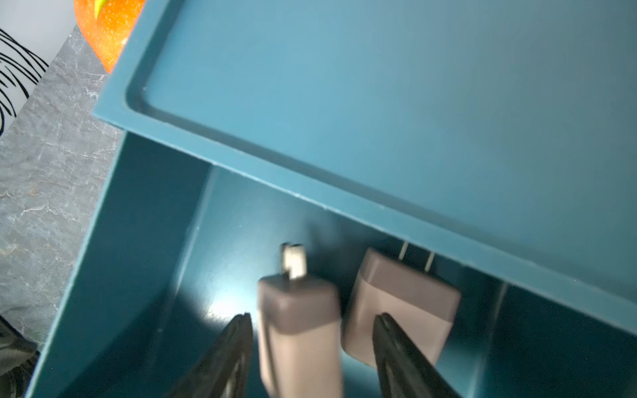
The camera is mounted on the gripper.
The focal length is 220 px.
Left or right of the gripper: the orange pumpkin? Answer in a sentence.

In this image, the orange pumpkin sits on the gripper's left.

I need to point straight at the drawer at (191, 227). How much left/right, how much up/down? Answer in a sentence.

The alignment correction needed for the drawer at (191, 227) in the gripper frame is 0.076 metres left and 0.011 metres up.

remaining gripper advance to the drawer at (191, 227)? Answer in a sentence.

The fingertips would draw level with the drawer at (191, 227) after a forward move of 0.053 metres.

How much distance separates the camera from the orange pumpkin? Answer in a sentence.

The depth of the orange pumpkin is 0.214 metres.

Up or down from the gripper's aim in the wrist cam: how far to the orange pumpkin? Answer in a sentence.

Relative to where the jaws point in the wrist view, the orange pumpkin is 0.128 metres up.

